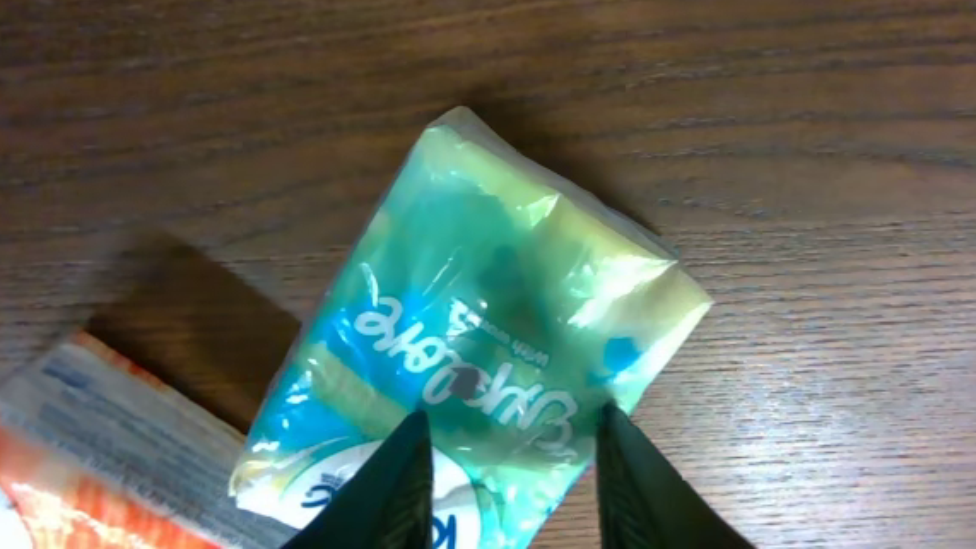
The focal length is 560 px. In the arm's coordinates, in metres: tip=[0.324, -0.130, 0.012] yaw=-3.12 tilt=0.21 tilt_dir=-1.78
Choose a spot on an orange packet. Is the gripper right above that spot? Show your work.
Orange packet: pixel (101, 445)
Where the gripper would land: (513, 438)
Offset right in the image ≈ -0.069 m
Offset up in the image ≈ 0.000 m
Image right, in the arm's axes = (cos(yaw), sin(yaw)) = (cos(-3.12), sin(-3.12)) = (-1.000, -0.022)
Image up, in the arm's axes = (-sin(yaw), cos(yaw)) = (0.022, -1.000)
Move = offset right × image right + offset up × image up = -0.069 × (-1.000, -0.022) + 0.000 × (0.022, -1.000) = (0.069, 0.002) m
Target = tip + move = (0.324, -0.130) + (0.069, 0.002) = (0.393, -0.128) m
Length of the move = √(0.069² + 0.002²) = 0.069 m
Lined up (within 0.02 m)? 0.069 ≥ 0.02, so no
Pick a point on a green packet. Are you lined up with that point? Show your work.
Green packet: pixel (482, 310)
Where the gripper would land: (513, 438)
Offset right in the image ≈ -0.005 m
Offset up in the image ≈ 0.026 m
Image right, in the arm's axes = (cos(yaw), sin(yaw)) = (cos(-3.12), sin(-3.12)) = (-1.000, -0.022)
Image up, in the arm's axes = (-sin(yaw), cos(yaw)) = (0.022, -1.000)
Move = offset right × image right + offset up × image up = -0.005 × (-1.000, -0.022) + 0.026 × (0.022, -1.000) = (0.006, -0.026) m
Target = tip + move = (0.324, -0.130) + (0.006, -0.026) = (0.330, -0.156) m
Length of the move = √(0.006² + (-0.026)²) = 0.027 m
Lined up (within 0.02 m)? 0.027 ≥ 0.02, so no
